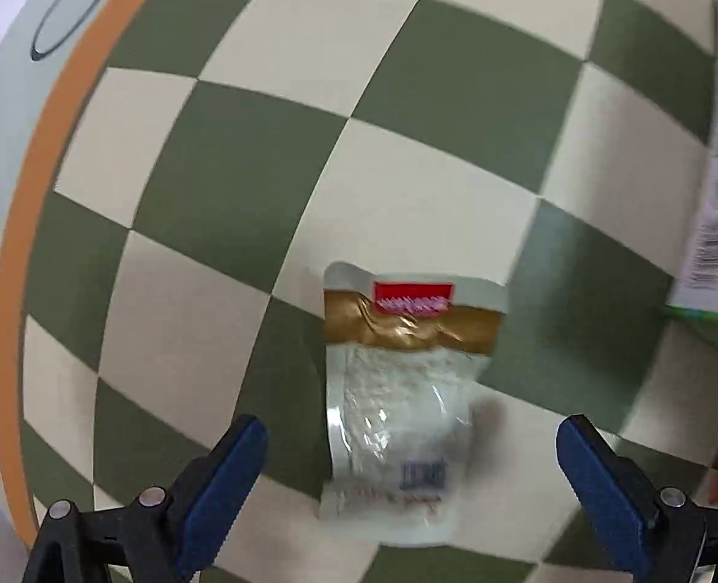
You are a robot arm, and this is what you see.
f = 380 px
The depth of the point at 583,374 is 131 millimeters.
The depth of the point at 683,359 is 124 millimeters.
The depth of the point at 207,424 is 149 millimeters.
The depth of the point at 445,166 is 137 millimeters.
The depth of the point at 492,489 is 136 millimeters.
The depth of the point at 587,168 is 130 millimeters.
